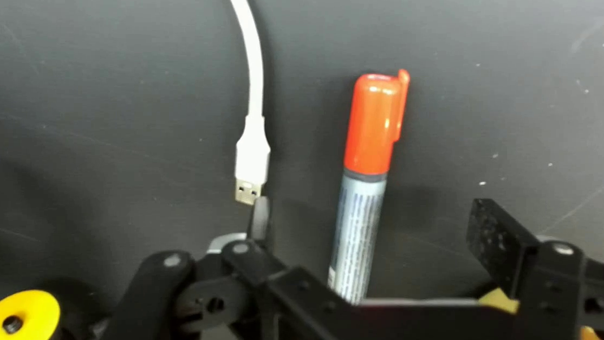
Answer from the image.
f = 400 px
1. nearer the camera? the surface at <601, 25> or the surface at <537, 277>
the surface at <537, 277>
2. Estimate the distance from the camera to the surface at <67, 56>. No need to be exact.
approx. 16 centimeters
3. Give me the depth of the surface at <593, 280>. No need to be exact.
approx. 11 centimeters
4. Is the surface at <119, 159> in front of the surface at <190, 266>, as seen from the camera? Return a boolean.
false
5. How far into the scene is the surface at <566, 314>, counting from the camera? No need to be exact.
approx. 8 centimeters
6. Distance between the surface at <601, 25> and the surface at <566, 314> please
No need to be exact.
approx. 12 centimeters
